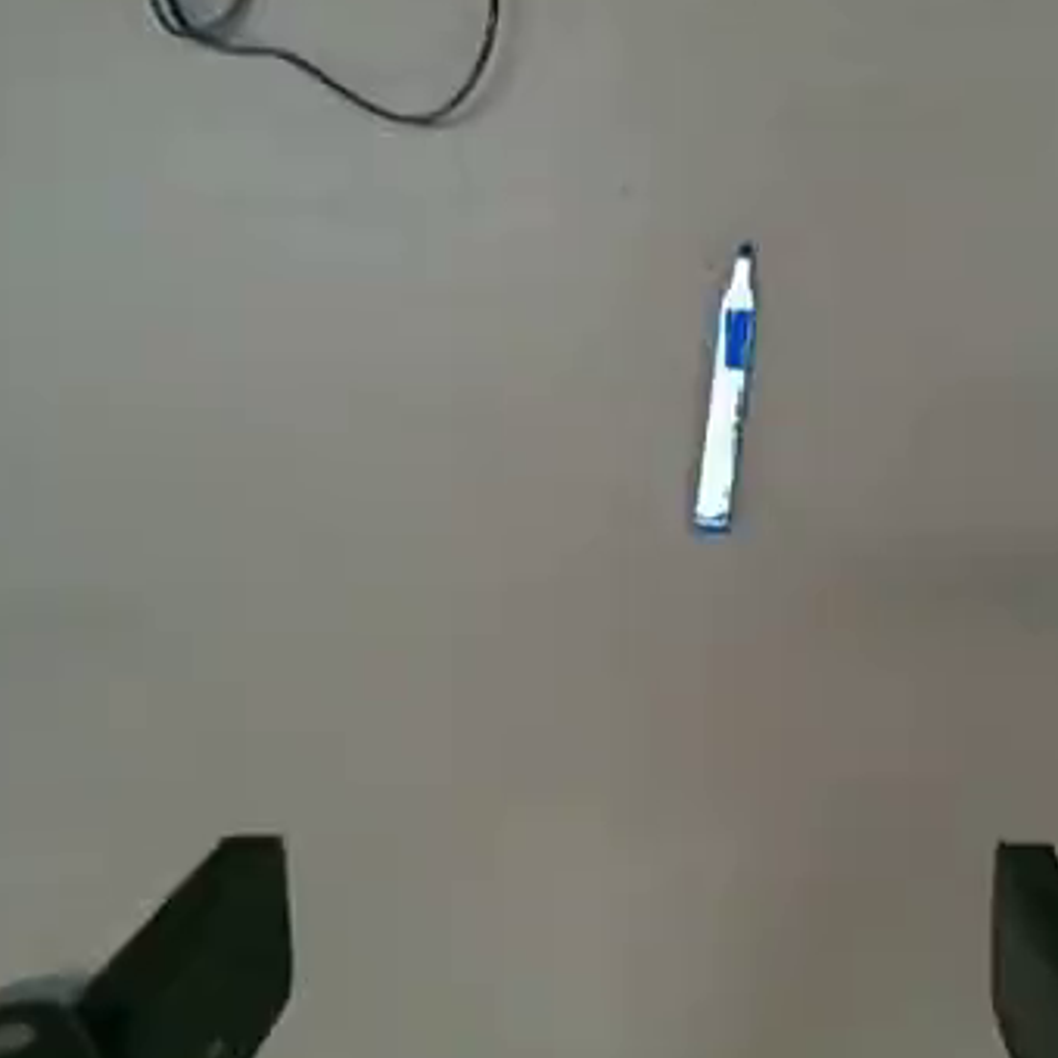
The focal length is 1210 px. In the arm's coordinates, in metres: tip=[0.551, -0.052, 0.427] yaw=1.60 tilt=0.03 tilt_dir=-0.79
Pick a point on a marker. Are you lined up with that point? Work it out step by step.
Marker: at (723, 393)
Spot straight below the gripper: (729, 443)
Error right in the picture ≈ -0.002 m
Error up in the picture ≈ 0.024 m
Picture right, in the arm's axes = (cos(yaw), sin(yaw)) = (cos(1.60), sin(1.60)) = (-0.029, 1.000)
Picture up, in the arm's axes = (-sin(yaw), cos(yaw)) = (-1.000, -0.029)
Move = error right × picture right + error up × picture up = -0.002 × (-0.029, 1.000) + 0.024 × (-1.000, -0.029) = (-0.024, -0.003) m
Target = tip + move = (0.551, -0.052) + (-0.024, -0.003) = (0.527, -0.055) m
Length of the move = √((-0.024)² + (-0.003)²) = 0.024 m
Lined up (within 0.02 m)? 0.024 ≥ 0.02, so no
